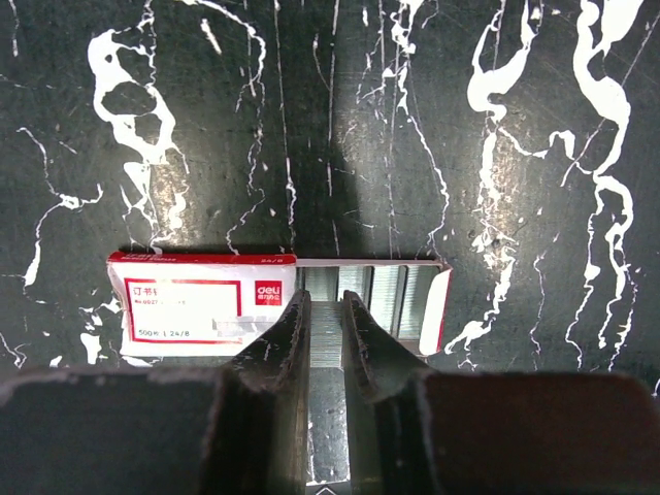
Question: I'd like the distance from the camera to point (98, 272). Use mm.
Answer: 155 mm

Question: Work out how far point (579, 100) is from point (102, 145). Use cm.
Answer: 17.5 cm

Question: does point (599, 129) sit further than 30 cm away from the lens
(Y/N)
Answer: N

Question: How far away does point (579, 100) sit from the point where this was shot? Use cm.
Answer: 15.0 cm

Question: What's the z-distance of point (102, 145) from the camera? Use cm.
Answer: 14.1 cm

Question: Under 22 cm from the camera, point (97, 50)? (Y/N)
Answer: Y

